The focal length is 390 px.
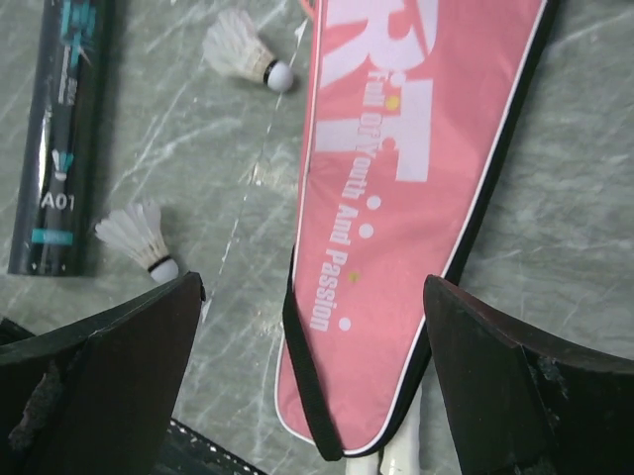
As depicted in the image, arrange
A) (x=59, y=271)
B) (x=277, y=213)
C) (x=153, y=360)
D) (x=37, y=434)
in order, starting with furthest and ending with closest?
(x=59, y=271) > (x=277, y=213) > (x=153, y=360) > (x=37, y=434)

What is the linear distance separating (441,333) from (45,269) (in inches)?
16.73

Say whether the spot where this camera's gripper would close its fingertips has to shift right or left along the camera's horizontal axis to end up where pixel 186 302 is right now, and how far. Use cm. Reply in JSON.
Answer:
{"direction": "left", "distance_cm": 4.2}

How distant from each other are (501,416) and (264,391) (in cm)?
31.7

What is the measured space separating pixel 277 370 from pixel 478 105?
26.8cm

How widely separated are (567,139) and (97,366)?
34.9 cm

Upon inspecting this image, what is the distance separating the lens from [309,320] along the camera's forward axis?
323mm

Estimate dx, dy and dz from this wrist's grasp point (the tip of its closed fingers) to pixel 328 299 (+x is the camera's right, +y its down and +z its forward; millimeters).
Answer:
(9, 34, 171)

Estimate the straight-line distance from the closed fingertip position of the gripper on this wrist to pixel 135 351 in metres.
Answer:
0.067

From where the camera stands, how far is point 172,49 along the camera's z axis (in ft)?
1.464

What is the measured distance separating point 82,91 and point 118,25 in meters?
0.114

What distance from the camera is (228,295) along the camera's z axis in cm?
38.9

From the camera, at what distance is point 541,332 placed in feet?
0.294

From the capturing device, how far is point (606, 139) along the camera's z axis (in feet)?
0.986

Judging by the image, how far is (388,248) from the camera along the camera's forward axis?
306 millimetres

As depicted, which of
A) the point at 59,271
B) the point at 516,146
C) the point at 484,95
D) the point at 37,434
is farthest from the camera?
the point at 59,271

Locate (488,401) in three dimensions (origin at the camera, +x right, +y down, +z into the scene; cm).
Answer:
(3.8, 3.9, 9.0)

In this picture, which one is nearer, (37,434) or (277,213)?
(37,434)

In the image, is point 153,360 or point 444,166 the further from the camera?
point 444,166

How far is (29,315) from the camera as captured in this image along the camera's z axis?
1.550ft

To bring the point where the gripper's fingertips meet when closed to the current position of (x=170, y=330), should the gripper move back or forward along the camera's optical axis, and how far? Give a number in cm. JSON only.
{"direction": "back", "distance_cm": 2.9}

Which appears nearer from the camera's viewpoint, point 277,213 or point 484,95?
point 484,95

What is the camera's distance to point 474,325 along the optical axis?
9.8 cm

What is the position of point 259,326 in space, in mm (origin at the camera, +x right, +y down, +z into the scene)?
(-63, 87, 375)

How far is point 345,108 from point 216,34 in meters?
0.156

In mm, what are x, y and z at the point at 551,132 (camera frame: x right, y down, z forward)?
(184, -84, 313)

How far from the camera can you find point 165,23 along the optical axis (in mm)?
454
